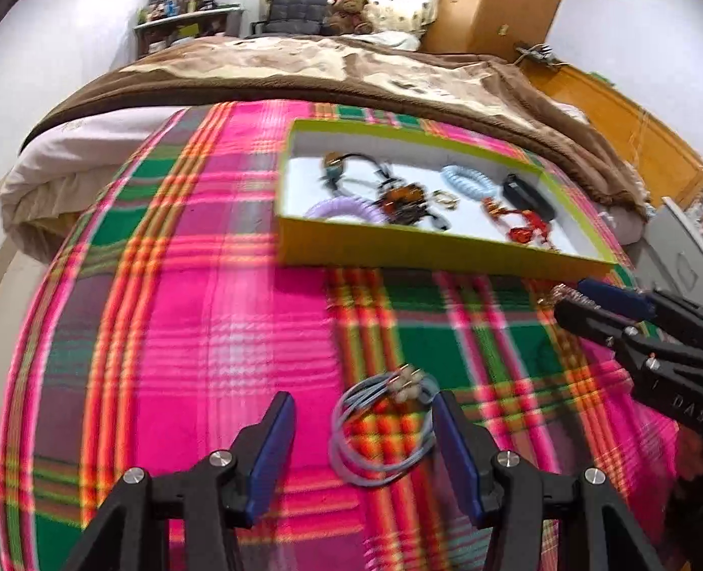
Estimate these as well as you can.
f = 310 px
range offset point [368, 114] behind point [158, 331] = 8.8 inches
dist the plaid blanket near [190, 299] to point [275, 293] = 1.8 inches
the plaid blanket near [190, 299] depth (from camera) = 5.8 inches
